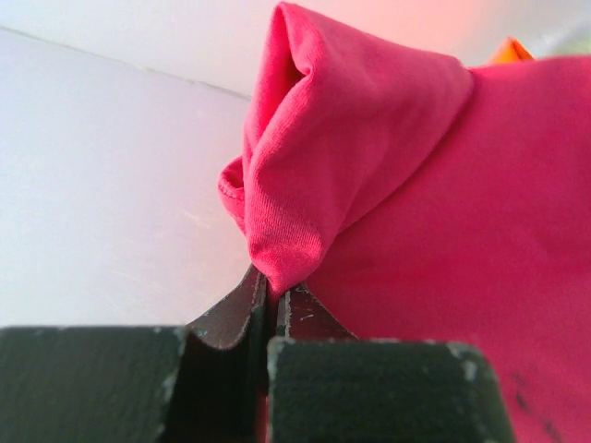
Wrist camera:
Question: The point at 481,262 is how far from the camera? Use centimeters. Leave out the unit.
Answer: 16.0

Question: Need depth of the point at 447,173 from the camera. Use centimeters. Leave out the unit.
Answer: 16.3

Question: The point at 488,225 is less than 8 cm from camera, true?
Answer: no

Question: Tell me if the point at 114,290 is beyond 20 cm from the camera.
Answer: yes

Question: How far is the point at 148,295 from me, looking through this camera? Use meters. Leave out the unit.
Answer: 0.392

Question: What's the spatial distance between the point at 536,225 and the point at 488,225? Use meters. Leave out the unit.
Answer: 0.021

